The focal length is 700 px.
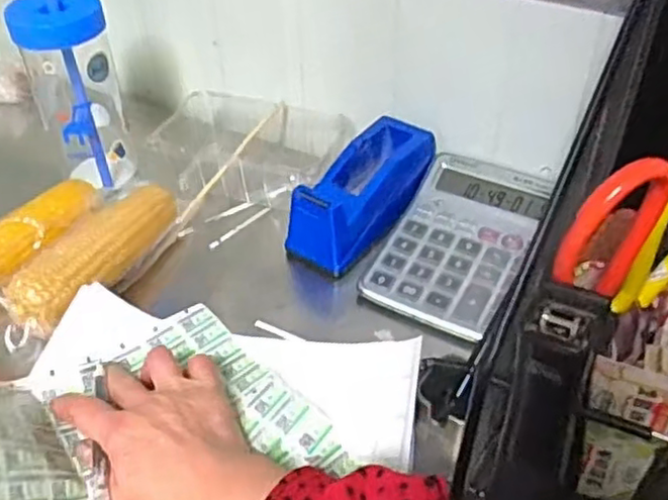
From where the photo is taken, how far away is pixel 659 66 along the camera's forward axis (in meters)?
0.463

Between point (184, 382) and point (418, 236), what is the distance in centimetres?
23.2

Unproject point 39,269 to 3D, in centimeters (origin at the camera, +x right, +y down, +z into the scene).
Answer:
(-21.9, 1.4, 51.8)

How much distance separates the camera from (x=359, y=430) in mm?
458

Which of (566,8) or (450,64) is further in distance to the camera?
(450,64)

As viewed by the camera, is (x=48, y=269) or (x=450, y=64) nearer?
(x=48, y=269)

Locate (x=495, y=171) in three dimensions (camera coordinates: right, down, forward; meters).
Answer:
(0.139, -0.068, 0.600)

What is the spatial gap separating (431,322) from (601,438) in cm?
18.3

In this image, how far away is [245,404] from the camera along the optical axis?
1.543 feet

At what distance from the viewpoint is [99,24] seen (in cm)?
58.7

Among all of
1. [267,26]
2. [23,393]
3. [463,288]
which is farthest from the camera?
[267,26]

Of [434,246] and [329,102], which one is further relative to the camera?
[329,102]

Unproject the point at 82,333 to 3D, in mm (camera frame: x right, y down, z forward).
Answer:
(-185, 62, 512)

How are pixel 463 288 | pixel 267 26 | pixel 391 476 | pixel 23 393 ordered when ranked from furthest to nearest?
pixel 267 26
pixel 463 288
pixel 23 393
pixel 391 476

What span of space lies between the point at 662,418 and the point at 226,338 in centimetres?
30.7

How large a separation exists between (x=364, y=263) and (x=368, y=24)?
0.208 m

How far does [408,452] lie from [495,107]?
293 mm

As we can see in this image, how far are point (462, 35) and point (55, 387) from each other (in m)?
0.408

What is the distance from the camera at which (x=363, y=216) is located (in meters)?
0.581

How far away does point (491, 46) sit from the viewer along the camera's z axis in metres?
0.547

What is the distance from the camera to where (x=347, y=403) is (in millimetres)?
474

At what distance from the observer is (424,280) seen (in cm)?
55.0

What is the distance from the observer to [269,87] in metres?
0.699
